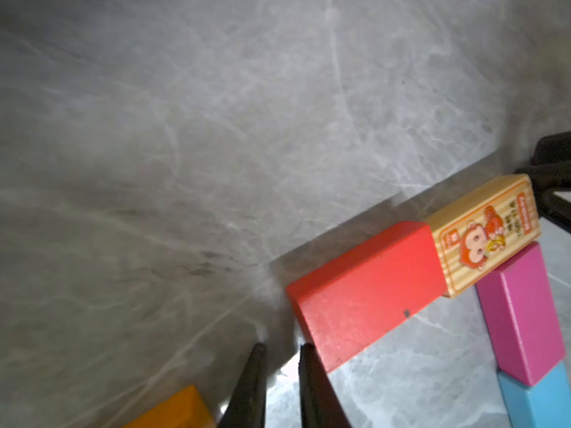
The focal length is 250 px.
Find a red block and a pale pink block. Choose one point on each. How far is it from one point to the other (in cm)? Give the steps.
Red block: pixel (352, 300), depth ~ 9.2 cm
Pale pink block: pixel (515, 292), depth ~ 11.6 cm
Gap across the image ~ 8.1 cm
Depth gap = 11.6 - 9.2 = 2.4 cm
Straight-line distance = sqrt(gap across the image**2 + depth gap**2) = sqrt(8.1**2 + 2.4**2) = 8.4 cm
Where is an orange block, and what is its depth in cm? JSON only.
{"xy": [179, 422], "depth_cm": 7.8}
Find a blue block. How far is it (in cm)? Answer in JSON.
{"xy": [540, 406], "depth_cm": 12.6}
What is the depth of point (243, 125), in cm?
9.3
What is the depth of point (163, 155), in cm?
8.6
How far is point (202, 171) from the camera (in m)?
0.09
